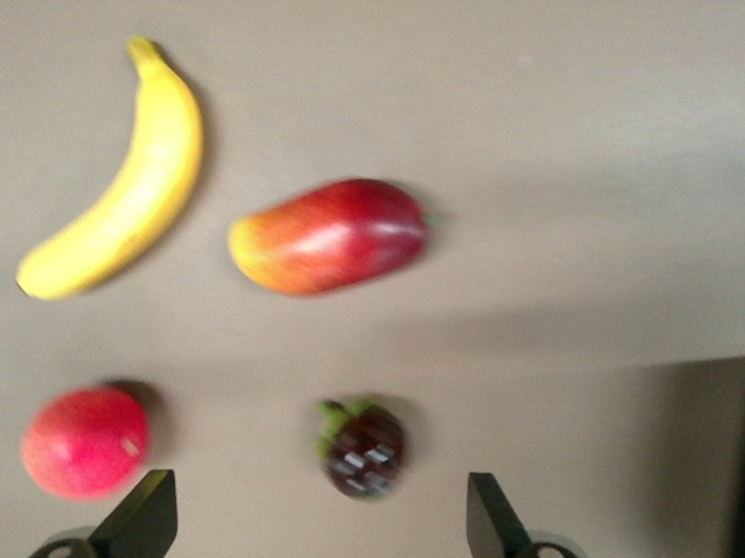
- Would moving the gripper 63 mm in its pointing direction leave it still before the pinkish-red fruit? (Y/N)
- Y.
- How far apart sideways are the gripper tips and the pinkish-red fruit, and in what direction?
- Left 165 mm.
